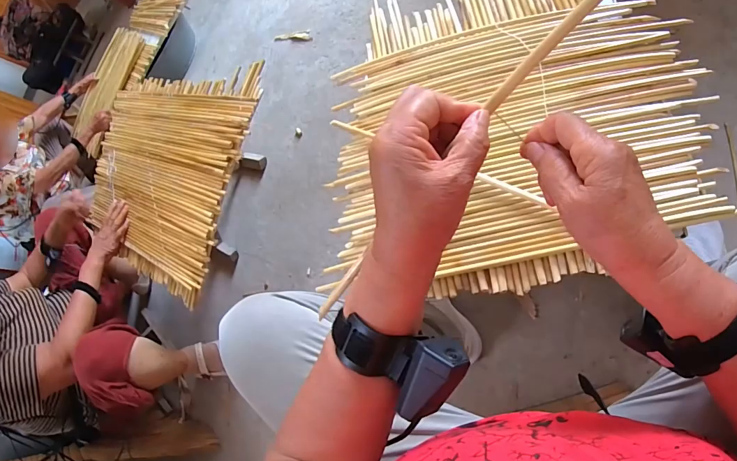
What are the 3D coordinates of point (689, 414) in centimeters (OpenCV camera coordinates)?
(26.8, 15.9, 26.6)

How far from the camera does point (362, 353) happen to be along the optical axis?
11.12 inches

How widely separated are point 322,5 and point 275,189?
0.564 meters

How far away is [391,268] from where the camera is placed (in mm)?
267

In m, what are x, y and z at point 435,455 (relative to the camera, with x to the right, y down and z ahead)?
(0.036, 0.142, 0.244)

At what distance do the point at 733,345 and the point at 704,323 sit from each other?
0.028 meters

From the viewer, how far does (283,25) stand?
122.3 cm

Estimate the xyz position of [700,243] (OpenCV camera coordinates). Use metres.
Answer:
(0.546, 0.013, 0.558)

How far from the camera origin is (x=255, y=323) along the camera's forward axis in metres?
0.446

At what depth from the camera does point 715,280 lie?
192mm

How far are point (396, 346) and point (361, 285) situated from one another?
1.85 inches

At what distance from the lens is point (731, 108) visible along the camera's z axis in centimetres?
58.3

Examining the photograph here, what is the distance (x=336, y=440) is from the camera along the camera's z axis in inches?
11.40

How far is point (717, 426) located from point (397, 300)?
0.286 metres

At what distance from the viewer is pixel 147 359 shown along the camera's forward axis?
0.815 m

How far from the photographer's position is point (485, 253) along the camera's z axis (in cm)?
53.9
